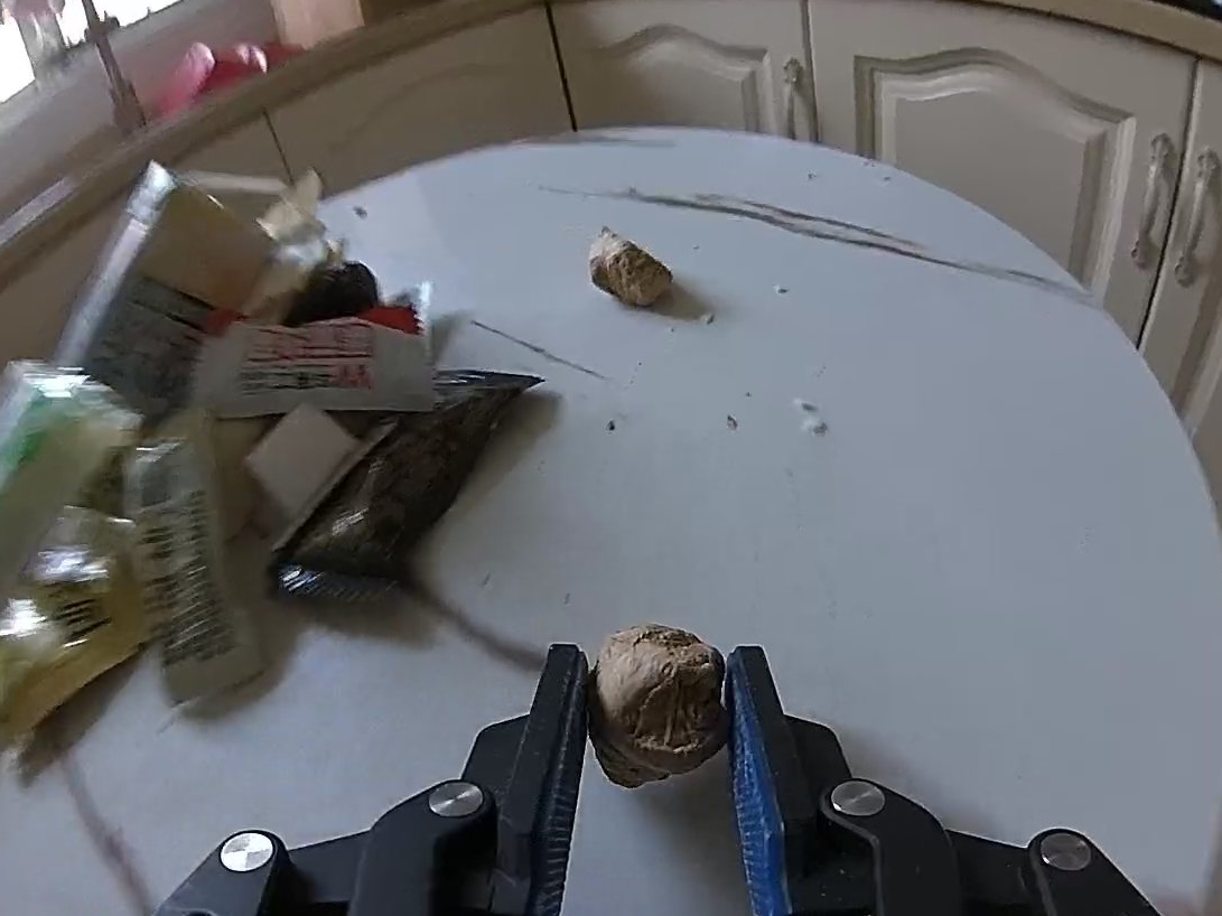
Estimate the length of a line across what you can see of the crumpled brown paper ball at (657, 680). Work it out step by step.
Physical span ≈ 2.7 cm
Edges: (657, 624), (657, 781)
Apparent span = 781 - 624 = 157 px
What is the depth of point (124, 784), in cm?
13.6
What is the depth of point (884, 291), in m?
0.23
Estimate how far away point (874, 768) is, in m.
0.12
